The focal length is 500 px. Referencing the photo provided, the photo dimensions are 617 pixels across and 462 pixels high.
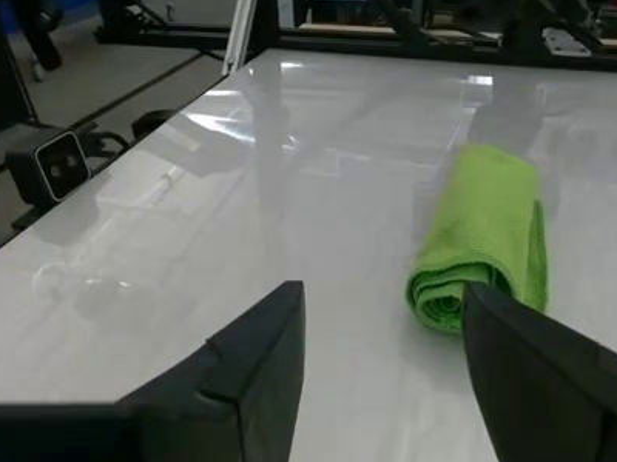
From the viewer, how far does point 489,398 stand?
0.290 ft

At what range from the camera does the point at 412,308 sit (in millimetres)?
256

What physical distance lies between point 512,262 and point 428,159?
19.2 centimetres

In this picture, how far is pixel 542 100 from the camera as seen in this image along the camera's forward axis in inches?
20.38

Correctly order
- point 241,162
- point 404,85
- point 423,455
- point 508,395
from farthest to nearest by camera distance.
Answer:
point 404,85
point 241,162
point 423,455
point 508,395

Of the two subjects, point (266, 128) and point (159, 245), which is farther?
point (266, 128)

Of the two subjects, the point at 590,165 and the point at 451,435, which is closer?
the point at 451,435

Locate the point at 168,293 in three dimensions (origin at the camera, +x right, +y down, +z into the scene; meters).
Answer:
(-0.082, 0.037, 0.302)

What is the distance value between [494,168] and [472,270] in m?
0.10

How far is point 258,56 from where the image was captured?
68.9cm

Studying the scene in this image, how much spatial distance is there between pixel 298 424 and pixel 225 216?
0.584ft

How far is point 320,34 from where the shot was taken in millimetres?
714

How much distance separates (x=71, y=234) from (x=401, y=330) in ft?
0.77

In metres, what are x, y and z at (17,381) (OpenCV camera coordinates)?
(-0.143, 0.074, 0.257)

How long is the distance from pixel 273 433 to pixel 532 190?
28.7cm

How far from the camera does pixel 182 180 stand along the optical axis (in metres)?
0.41

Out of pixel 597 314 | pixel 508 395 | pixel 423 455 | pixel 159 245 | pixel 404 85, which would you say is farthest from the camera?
pixel 404 85

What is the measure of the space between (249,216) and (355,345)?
5.57 inches

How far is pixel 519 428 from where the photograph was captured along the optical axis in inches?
3.06

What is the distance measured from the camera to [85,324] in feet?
0.93

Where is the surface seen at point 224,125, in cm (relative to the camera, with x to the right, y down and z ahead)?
(-8.3, -10.5, 49.9)

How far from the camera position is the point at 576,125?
46.5cm

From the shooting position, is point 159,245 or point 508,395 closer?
point 508,395
